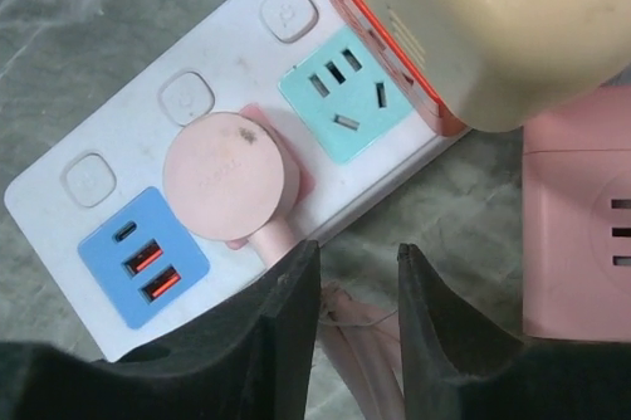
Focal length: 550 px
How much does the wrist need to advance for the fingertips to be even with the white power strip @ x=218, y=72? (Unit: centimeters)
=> 5.4 centimeters along the approach axis.
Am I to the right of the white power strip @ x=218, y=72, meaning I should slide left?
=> yes
